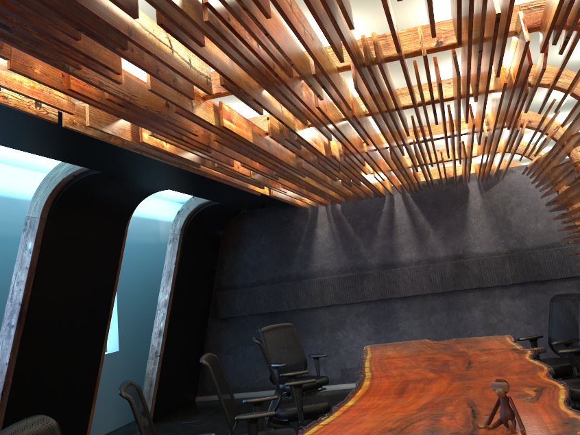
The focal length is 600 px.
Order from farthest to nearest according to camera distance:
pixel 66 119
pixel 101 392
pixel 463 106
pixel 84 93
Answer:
pixel 101 392 → pixel 463 106 → pixel 66 119 → pixel 84 93

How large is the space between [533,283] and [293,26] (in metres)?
7.90

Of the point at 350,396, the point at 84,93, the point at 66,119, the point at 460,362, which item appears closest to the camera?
the point at 84,93

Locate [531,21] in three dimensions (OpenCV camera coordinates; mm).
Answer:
(1590, -1272, 3798)

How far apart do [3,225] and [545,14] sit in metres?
6.53

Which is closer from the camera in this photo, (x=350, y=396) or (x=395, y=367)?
(x=350, y=396)

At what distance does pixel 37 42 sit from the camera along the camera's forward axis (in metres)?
2.82

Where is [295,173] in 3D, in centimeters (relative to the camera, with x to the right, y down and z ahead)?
(6, -52, 723)

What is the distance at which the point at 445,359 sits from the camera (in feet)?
20.1

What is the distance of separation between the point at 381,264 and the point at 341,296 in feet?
2.82

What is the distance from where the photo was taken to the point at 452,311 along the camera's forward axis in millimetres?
9899

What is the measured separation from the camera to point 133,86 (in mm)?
3838

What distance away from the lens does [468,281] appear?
9.84 meters

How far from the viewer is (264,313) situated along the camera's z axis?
422 inches

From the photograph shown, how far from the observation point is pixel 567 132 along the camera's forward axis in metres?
5.41

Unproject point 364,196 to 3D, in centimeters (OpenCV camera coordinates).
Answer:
(125, -36, 1020)

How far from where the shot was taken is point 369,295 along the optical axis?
1024 centimetres

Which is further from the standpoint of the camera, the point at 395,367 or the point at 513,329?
the point at 513,329

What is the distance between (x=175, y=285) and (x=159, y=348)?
0.92 metres

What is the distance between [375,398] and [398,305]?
5.64 meters

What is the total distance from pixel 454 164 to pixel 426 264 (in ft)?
9.03

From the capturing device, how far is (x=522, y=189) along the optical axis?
383 inches

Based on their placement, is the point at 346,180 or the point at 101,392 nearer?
the point at 346,180
